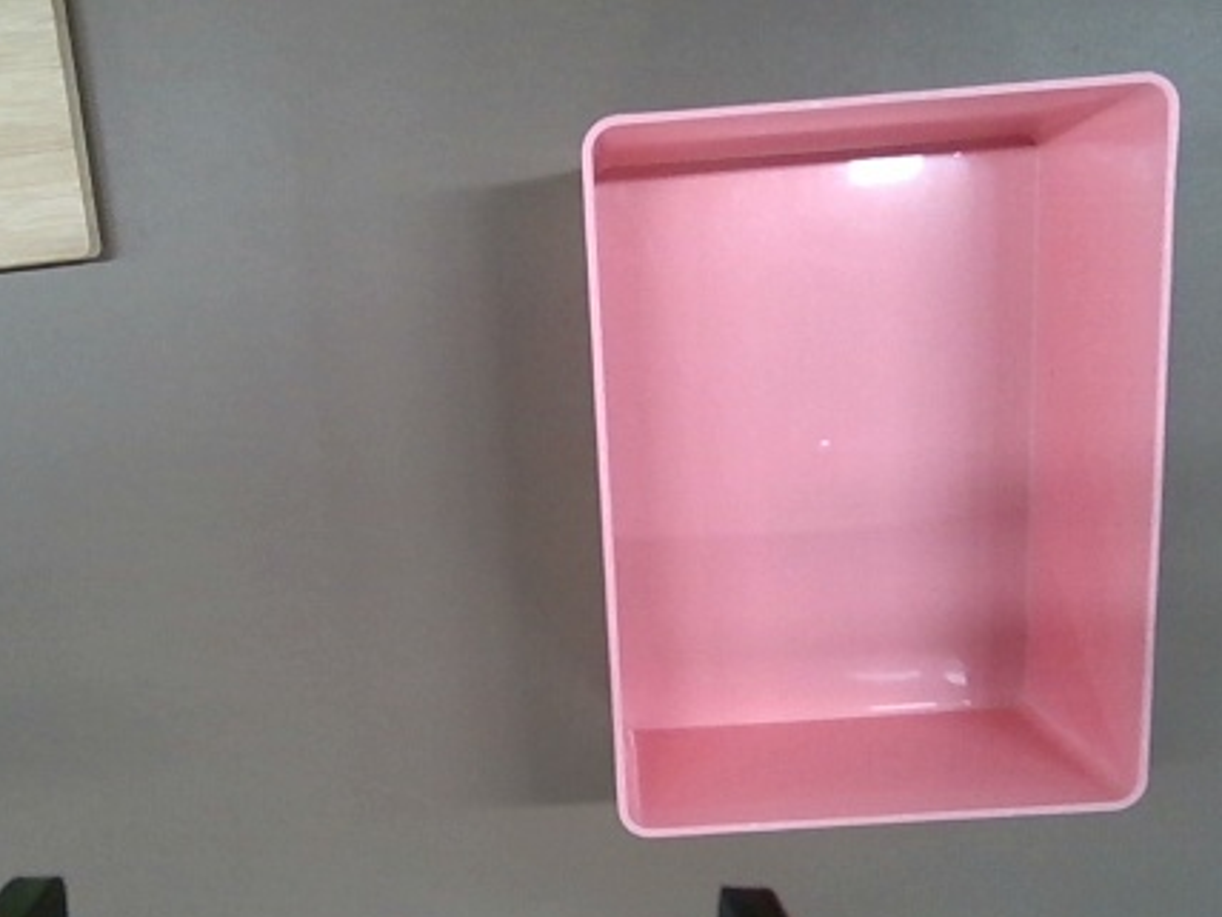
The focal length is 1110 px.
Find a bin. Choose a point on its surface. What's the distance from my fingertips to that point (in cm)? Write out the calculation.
Where the fingertips would meet: pixel (402, 907), depth: about 16.4 cm
Bin: pixel (840, 501), depth: about 58.0 cm
Ahead = object depth - fingertip depth = 58.0 - 16.4 = 41.6 cm
Right of the fingertips: about 20.3 cm
Down from the fingertips: about -6.1 cm
Distance = sqrt(ahead^2 + right^2 + down^2) = sqrt(41.6^2 + 20.3^2 + (-6.1)^2) = 46.7 cm
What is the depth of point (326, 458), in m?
0.585
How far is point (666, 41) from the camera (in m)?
0.538
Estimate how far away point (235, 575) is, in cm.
59.9
